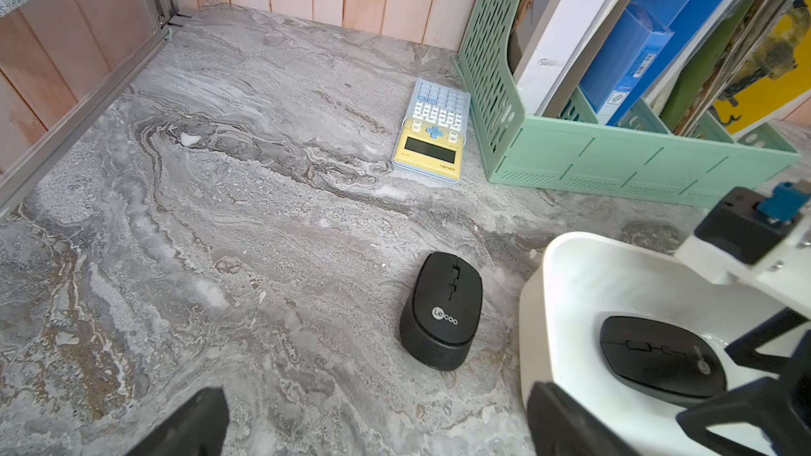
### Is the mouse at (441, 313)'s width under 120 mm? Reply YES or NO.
YES

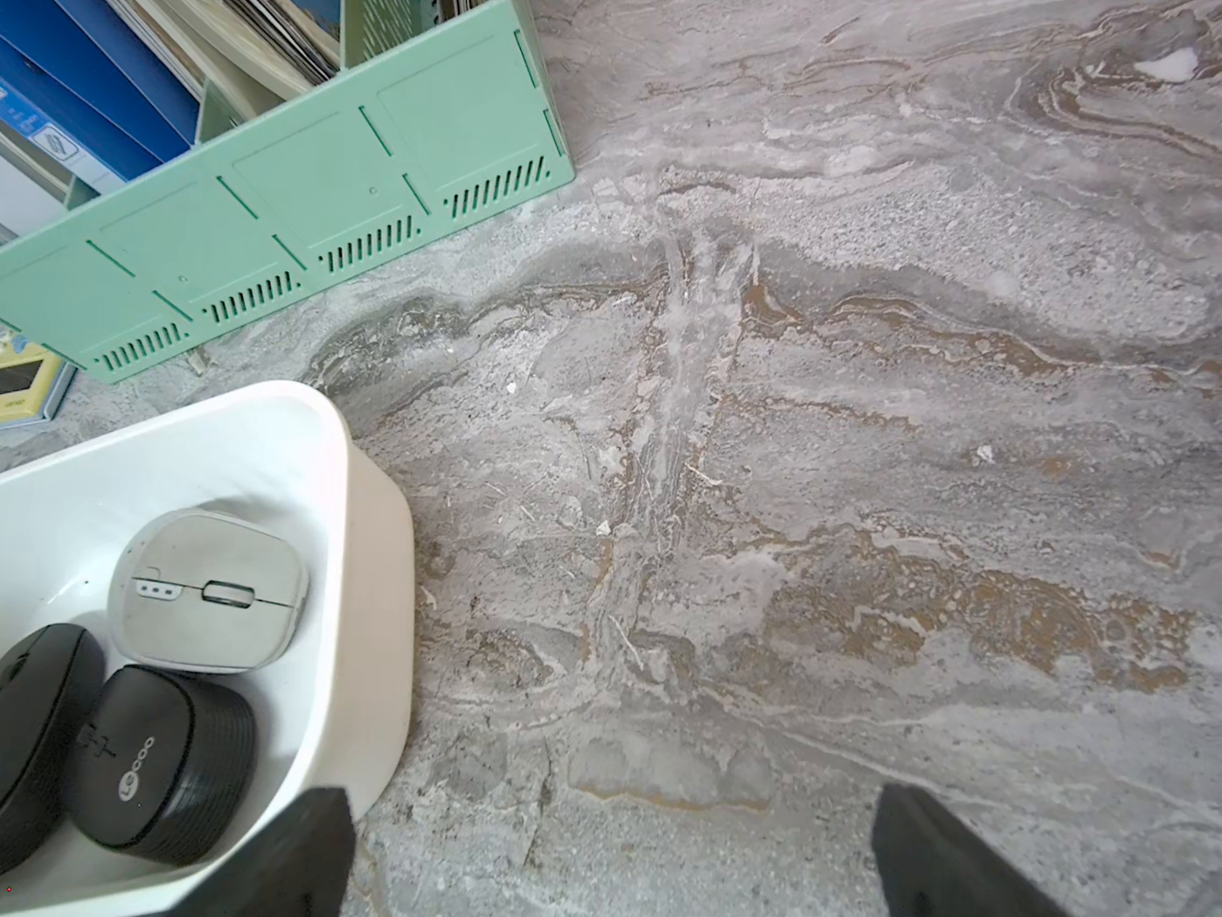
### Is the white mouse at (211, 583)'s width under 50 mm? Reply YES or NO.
NO

